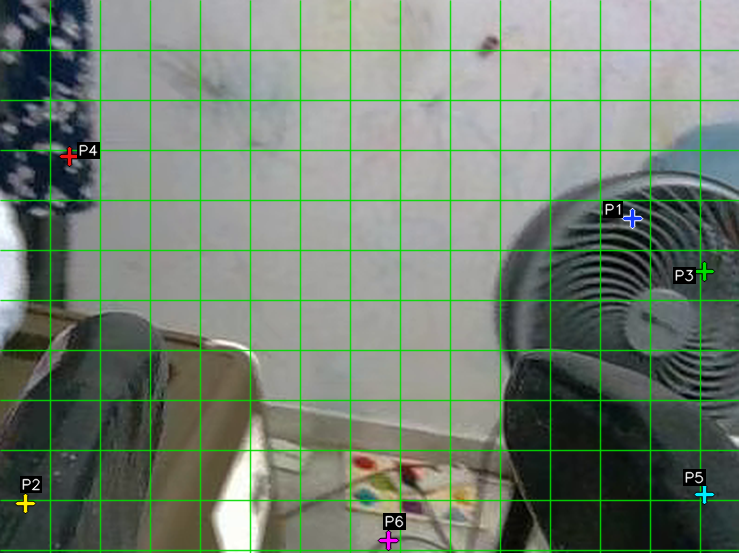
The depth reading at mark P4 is 110 centimeters.
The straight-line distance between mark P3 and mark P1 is 8 centimeters.
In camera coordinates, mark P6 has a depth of 133 centimeters.
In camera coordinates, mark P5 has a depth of 7 centimeters.
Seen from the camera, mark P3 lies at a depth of 71 centimeters.
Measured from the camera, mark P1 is 69 centimeters away.
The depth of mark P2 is 6 centimeters.
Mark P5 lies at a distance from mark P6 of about 135 centimeters.
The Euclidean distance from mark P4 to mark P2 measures 114 centimeters.
